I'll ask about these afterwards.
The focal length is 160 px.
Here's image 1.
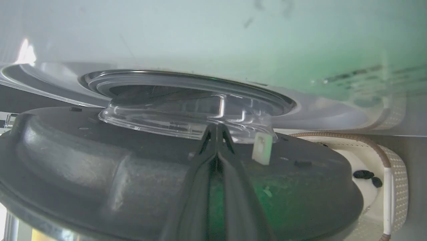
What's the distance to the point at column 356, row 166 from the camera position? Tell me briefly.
Depth: 36.5 centimetres.
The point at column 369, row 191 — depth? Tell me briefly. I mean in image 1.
I'd estimate 33.4 centimetres.
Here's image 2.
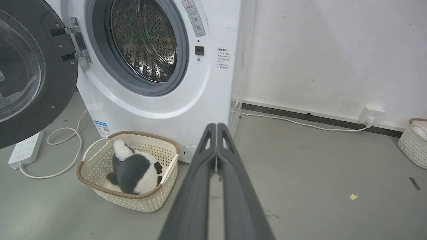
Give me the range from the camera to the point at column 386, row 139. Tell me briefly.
Looks like 86.1 centimetres.
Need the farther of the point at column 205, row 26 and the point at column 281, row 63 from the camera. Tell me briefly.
It would be the point at column 281, row 63.
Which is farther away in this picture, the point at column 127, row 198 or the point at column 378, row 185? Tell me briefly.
The point at column 378, row 185 is deeper.
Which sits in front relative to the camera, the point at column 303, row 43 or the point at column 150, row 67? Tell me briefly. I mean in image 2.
The point at column 150, row 67 is in front.
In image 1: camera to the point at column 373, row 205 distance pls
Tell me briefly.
Around 32.6 centimetres.
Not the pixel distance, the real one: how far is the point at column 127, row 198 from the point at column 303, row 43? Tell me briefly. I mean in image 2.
Best guess: 95.8 centimetres.
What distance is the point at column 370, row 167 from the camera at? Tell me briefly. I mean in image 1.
Close to 34.6 centimetres.
